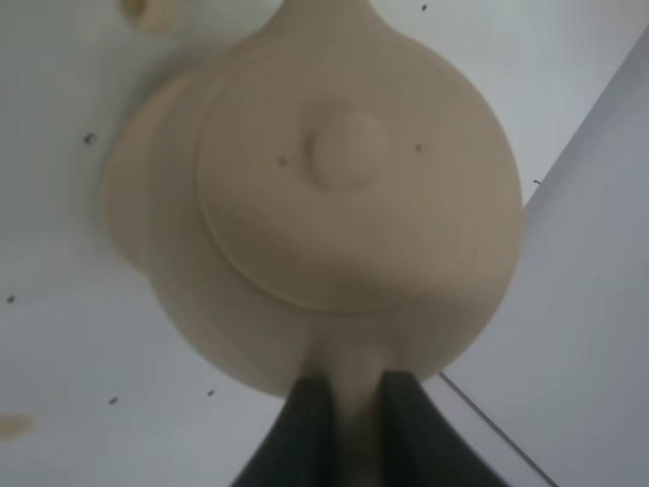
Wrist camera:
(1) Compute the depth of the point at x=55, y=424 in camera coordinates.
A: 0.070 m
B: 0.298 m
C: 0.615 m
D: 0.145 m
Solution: B
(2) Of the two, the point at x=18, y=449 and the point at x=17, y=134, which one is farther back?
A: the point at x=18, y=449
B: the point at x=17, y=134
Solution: A
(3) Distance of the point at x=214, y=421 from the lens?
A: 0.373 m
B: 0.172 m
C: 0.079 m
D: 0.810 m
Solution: A
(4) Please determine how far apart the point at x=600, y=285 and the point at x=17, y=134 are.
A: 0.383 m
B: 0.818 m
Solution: A
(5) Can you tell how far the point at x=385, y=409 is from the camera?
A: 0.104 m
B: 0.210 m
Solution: A
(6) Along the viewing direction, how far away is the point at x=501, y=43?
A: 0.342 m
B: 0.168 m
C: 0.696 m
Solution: A
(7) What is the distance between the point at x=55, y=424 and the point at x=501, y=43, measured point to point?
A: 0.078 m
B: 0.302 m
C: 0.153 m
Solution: B
